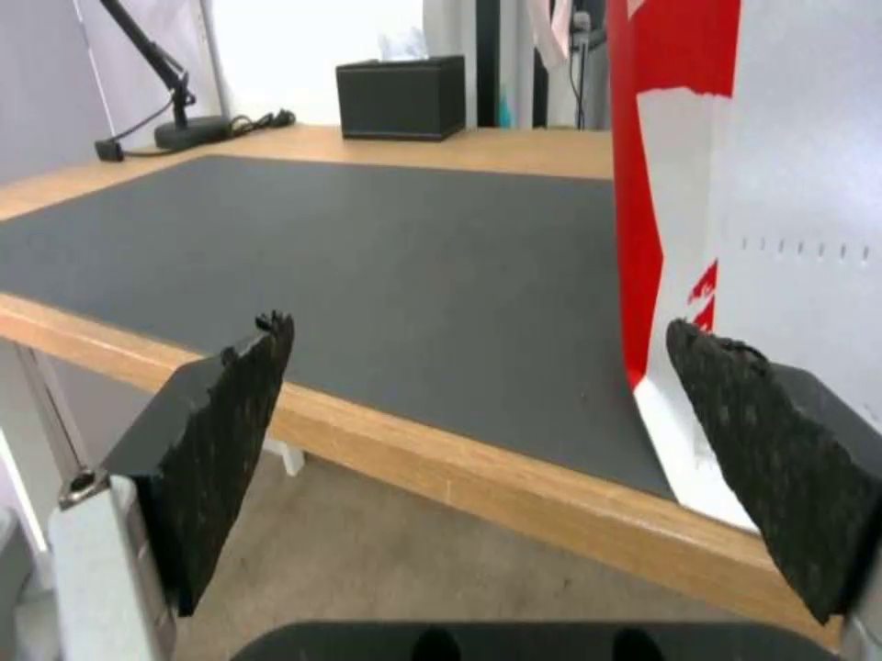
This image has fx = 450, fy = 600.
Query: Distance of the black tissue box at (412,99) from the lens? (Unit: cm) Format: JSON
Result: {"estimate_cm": 75.3}
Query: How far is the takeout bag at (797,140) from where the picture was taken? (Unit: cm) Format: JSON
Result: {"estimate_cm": 16.2}
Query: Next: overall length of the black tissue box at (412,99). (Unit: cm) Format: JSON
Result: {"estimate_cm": 22.6}
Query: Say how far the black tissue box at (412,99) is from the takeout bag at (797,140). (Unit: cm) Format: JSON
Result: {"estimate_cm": 66.5}
